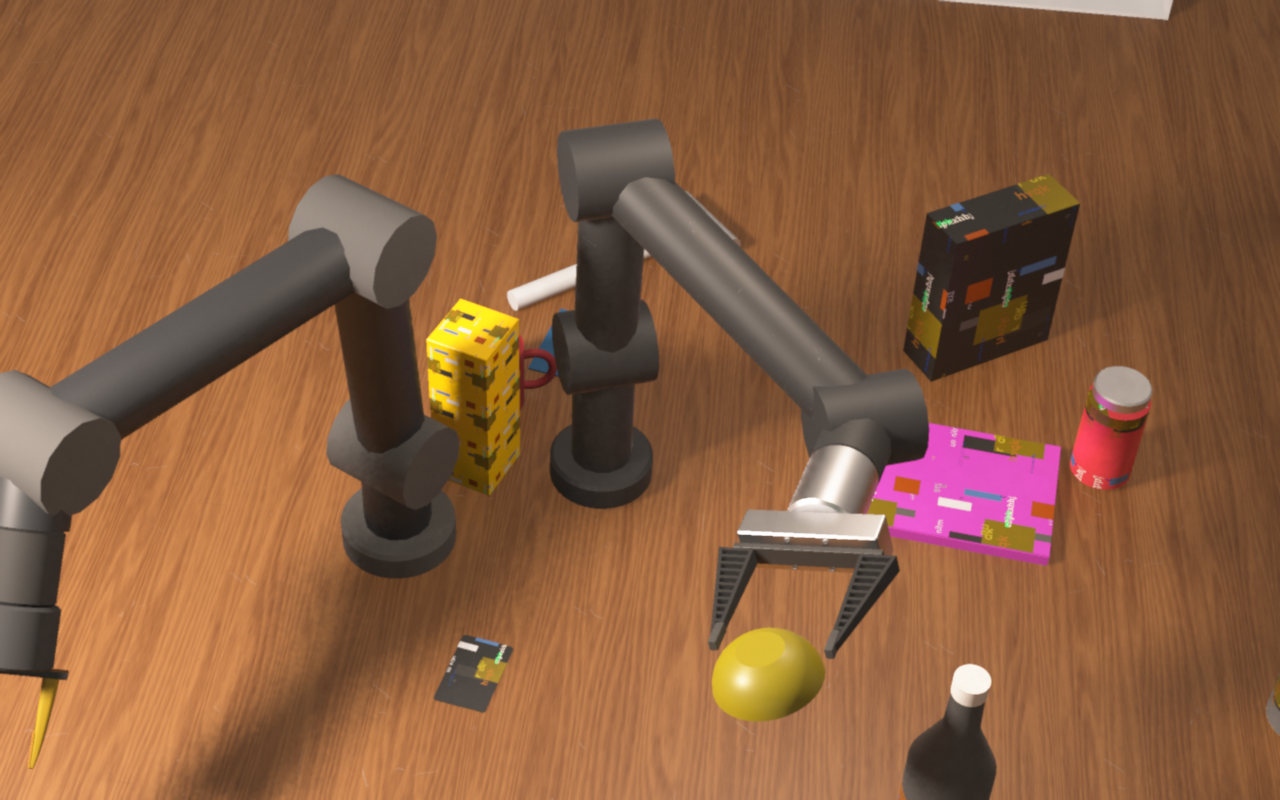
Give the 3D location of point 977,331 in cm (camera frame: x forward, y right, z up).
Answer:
(230.2, 38.6, 7.8)

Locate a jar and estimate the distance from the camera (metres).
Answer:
(1111, 428), 2.138 metres

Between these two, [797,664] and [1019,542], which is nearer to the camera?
[797,664]

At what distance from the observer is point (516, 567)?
6.886 ft

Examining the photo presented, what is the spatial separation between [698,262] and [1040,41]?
118.0 cm

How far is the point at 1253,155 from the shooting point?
2.658 m

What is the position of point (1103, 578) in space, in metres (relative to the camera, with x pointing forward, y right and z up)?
(2.117, 0.487, -0.188)

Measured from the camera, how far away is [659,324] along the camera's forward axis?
7.802 feet

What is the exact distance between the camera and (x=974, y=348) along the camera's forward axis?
2321mm

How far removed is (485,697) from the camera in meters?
1.976

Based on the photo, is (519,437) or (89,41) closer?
(519,437)

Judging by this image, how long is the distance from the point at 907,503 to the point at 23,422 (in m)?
0.952

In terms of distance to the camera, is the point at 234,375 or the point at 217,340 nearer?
the point at 217,340

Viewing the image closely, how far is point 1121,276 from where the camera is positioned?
247.1 centimetres

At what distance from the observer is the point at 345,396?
2272 millimetres

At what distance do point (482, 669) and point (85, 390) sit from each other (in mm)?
525

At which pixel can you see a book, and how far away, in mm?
[974,495], 2177 mm

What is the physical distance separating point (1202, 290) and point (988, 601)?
0.599 m

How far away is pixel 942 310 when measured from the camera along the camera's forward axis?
224.9cm
